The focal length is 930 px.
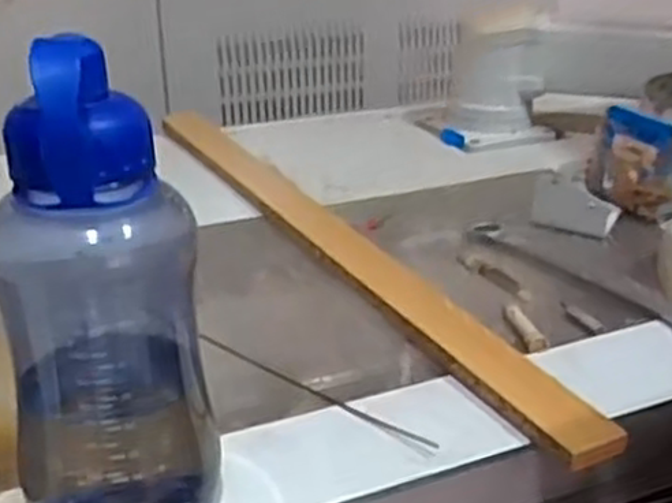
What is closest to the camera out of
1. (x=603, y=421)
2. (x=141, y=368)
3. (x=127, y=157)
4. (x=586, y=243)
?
(x=127, y=157)

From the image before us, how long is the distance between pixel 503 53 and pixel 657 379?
54.4 cm

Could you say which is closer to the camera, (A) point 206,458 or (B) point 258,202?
(A) point 206,458

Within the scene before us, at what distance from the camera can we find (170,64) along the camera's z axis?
7.509 ft

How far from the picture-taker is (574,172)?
104.6 centimetres

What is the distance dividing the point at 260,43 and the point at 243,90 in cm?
12.4

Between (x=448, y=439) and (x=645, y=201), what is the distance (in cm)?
42.8

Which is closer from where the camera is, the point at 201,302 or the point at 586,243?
the point at 201,302

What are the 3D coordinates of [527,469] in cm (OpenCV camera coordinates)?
(12.6, 14.3, 59.9)

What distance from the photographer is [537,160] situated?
107.5 centimetres

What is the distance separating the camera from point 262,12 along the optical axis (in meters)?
2.331

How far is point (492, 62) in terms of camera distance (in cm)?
110.1

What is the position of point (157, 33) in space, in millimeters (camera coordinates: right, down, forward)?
(-415, -507, 2232)

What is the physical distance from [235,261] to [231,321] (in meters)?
0.080

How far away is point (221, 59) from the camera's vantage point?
2340 millimetres

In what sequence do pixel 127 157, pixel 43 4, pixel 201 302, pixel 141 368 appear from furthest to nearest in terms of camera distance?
pixel 43 4, pixel 201 302, pixel 141 368, pixel 127 157

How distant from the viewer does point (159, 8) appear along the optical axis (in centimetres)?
224.3

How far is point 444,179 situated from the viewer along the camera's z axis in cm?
105.3

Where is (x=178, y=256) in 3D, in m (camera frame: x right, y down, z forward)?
(-0.079, 0.003, 0.474)

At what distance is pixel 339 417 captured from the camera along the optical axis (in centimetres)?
61.7

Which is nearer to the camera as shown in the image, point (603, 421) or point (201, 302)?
point (603, 421)

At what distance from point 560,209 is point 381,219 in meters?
0.174

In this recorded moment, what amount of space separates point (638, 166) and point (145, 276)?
24.23 inches
